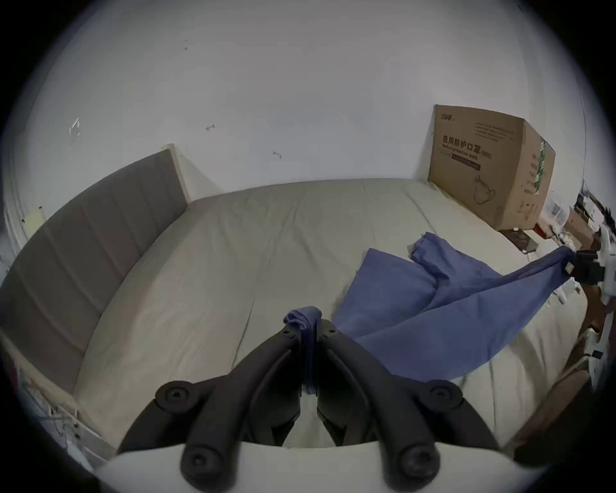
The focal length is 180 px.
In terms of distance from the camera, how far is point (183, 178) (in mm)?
878

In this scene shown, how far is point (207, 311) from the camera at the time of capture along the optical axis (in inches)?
13.51

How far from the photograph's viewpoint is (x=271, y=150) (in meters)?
0.854

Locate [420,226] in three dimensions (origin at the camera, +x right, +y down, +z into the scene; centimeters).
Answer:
(37.4, -6.9, 53.7)

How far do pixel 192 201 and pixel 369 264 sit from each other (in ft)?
3.412

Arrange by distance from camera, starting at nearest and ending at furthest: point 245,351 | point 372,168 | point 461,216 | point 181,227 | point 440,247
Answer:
point 245,351
point 440,247
point 461,216
point 181,227
point 372,168

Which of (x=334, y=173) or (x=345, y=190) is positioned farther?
(x=334, y=173)

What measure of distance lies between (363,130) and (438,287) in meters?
0.854

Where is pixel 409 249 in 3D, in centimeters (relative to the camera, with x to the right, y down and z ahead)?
(27.6, 0.5, 45.2)

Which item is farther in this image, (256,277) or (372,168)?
(372,168)

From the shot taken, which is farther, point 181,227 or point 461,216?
point 181,227

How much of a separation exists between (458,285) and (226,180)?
1114mm

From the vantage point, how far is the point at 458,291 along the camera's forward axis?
29.3 centimetres

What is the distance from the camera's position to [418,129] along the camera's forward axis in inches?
31.12

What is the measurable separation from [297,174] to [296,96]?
1.393ft

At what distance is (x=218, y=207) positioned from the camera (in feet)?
2.613

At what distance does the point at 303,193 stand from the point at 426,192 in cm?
62.9

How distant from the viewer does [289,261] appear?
0.452m

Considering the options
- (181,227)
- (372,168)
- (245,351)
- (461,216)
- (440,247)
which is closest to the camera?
(245,351)

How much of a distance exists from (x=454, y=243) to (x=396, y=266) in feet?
0.857

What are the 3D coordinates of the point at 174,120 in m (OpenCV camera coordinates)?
(-0.736, -0.698, 0.660)

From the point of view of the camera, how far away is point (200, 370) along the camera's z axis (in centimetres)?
23.8

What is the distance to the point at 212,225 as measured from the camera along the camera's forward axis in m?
0.657
